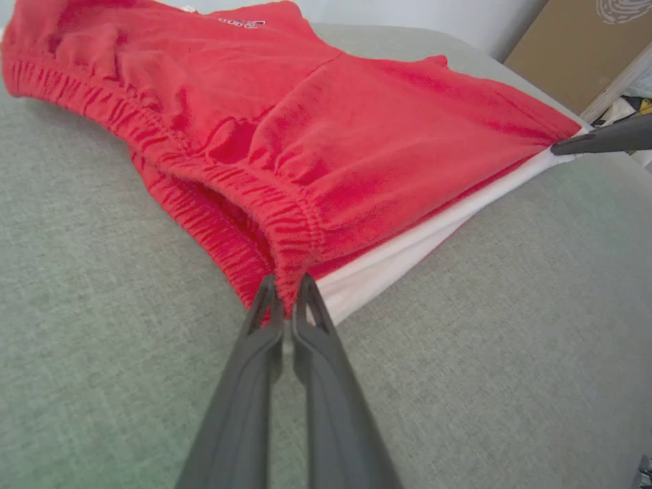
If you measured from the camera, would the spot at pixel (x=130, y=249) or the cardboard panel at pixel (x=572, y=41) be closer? I'd say the spot at pixel (x=130, y=249).
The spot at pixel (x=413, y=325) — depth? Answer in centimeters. It's 15.5 cm away.
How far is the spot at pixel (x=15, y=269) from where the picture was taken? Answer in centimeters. Depth: 10.8 cm.
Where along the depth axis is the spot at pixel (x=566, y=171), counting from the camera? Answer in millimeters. It's 298 mm away.
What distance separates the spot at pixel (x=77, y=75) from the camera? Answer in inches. The depth is 5.4 in.
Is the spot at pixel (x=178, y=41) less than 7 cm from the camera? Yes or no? no
